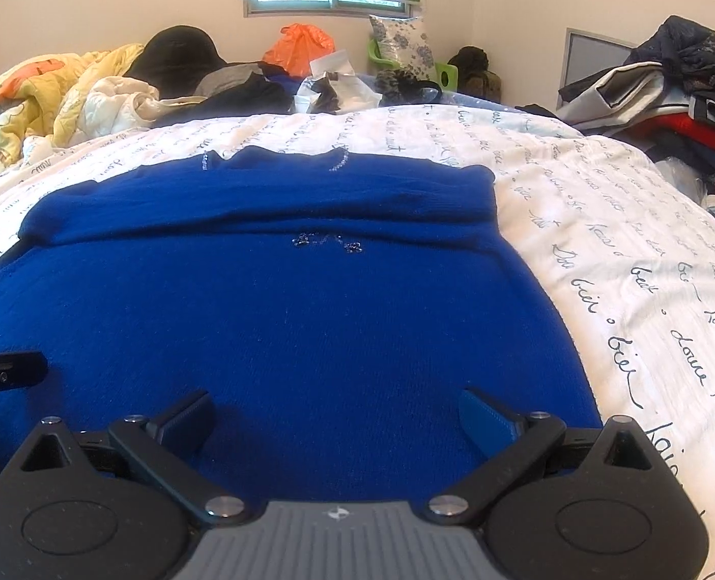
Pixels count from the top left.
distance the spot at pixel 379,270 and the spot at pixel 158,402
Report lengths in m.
roughly 0.139 meters
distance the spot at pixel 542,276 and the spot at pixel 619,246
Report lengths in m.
roughly 0.117 meters
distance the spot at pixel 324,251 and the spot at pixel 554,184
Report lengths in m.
roughly 0.296 meters
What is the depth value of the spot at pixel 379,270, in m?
roughly 0.220 meters
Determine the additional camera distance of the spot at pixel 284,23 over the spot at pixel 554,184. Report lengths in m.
roughly 1.457 meters
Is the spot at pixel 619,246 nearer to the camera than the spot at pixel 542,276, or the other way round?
the spot at pixel 542,276
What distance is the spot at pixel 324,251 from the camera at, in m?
roughly 0.235 meters
